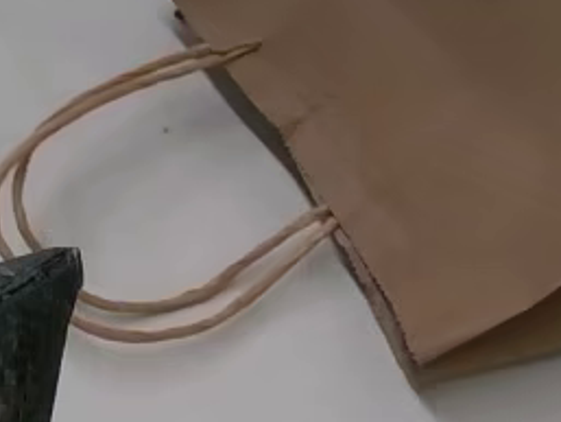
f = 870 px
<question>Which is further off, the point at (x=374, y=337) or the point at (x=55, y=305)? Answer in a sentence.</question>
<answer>The farther one is the point at (x=374, y=337).</answer>
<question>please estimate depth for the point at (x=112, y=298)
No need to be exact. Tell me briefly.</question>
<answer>Approximately 270 mm.</answer>
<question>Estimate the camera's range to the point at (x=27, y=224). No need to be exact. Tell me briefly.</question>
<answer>273 mm.</answer>
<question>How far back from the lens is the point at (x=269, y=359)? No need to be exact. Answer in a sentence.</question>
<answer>I'd estimate 261 mm.</answer>
